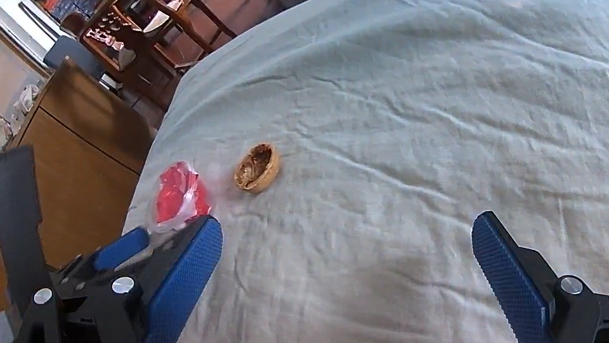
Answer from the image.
Operator: How wide is the shell, for grasping purposes? A rough figure will do.
Robot: around 0.03 m
Operator: How far is the shell from where the picture was taken? A rough figure will do.
Robot: around 0.20 m
Operator: How far away from the viewer does the cup sit? A rough figure will do.
Robot: around 0.19 m
